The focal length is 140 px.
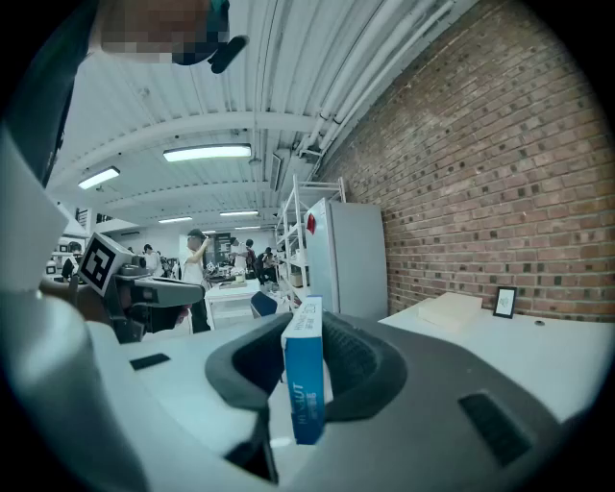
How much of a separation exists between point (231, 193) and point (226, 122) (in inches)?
96.30

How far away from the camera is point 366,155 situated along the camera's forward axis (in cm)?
128.9

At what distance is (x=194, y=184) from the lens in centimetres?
275.6

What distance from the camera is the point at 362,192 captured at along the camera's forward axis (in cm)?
144.5

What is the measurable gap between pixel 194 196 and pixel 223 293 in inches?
128.08

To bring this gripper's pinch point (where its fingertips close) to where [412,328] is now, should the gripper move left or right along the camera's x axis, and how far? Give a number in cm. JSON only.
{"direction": "right", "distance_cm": 52.3}

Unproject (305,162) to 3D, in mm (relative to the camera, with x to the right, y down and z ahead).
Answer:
(-21, -1314, 2127)

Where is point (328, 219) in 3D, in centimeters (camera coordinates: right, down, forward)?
(15.0, -17.8, 98.6)

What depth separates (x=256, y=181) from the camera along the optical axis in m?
3.053

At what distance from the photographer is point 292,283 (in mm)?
2152

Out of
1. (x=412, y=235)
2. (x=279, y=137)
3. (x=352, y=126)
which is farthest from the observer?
(x=279, y=137)

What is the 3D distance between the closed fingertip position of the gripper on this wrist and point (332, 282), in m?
0.907

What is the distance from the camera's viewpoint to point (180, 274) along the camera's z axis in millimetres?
1462

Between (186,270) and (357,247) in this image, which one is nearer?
(357,247)

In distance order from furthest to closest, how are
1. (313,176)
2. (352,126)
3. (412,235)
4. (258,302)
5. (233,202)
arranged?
1. (233,202)
2. (313,176)
3. (352,126)
4. (258,302)
5. (412,235)

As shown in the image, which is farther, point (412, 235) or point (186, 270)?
point (186, 270)

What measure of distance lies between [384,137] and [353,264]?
45.46 inches

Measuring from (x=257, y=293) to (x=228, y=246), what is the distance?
361.9 cm

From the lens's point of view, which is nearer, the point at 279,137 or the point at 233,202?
the point at 279,137

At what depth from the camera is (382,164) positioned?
3.661 ft

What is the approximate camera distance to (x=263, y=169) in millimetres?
2763

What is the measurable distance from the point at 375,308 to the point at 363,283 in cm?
26.4

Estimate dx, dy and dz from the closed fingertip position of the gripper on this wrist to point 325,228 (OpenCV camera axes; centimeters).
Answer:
(13.9, -17.3, 89.8)

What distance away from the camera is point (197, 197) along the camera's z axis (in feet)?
10.612

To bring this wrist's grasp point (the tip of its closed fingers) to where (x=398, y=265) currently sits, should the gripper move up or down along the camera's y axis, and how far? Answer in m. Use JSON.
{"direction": "down", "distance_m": 0.117}

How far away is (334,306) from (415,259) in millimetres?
691

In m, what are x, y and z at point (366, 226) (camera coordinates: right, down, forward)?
(0.475, -0.151, 1.092)
